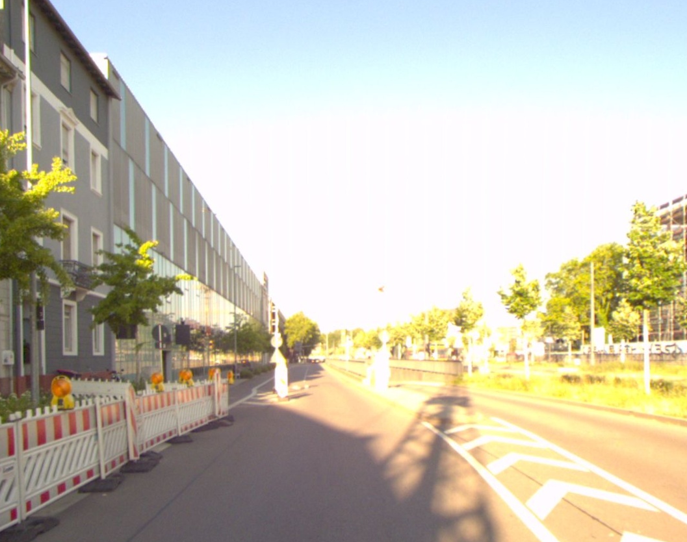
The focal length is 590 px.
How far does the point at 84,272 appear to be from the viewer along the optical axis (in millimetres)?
25876

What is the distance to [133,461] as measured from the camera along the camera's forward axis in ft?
26.5

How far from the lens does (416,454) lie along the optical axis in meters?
9.59

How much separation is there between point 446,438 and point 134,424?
6.04 metres

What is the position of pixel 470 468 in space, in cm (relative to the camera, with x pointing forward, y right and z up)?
(830, 184, -288)

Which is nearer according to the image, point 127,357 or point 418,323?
point 127,357

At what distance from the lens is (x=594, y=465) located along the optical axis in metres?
8.31

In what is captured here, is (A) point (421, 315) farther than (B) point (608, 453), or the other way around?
(A) point (421, 315)

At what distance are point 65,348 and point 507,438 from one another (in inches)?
785

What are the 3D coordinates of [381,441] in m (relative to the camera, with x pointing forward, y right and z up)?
(11.27, 0.74, -3.36)

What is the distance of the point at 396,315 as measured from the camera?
6842cm

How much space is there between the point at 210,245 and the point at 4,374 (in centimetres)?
4251

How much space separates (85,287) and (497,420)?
19922 mm

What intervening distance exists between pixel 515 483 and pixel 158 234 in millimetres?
37053

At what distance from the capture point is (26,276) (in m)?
12.0

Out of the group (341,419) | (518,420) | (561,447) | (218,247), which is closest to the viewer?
(561,447)

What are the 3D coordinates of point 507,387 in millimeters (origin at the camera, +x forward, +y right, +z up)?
(25156, 7060, -5037)

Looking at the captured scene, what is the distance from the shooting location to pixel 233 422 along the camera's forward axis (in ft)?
48.3

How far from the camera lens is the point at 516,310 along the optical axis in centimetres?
2778

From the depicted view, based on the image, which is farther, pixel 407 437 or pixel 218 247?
pixel 218 247

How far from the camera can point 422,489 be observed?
7.09 meters

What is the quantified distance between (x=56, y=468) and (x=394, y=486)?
3941 millimetres

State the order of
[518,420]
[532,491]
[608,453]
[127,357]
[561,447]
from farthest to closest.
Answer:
[127,357] → [518,420] → [561,447] → [608,453] → [532,491]
